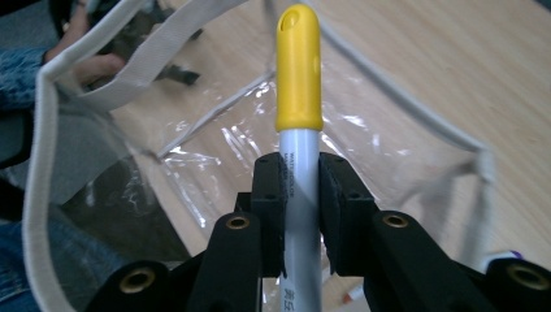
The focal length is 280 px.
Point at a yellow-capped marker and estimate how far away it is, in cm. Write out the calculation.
Pixel: (299, 74)
Edge pixels: (277, 67), (320, 67)
Span in pixels = 320 - 277 = 43 px
True span ≈ 1.7 cm
Depth = focal length · true span / span in pixels = 280 · 1.7 / 43 = 11.1 cm
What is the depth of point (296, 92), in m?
0.105
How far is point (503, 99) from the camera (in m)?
0.370
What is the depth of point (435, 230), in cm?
32.0
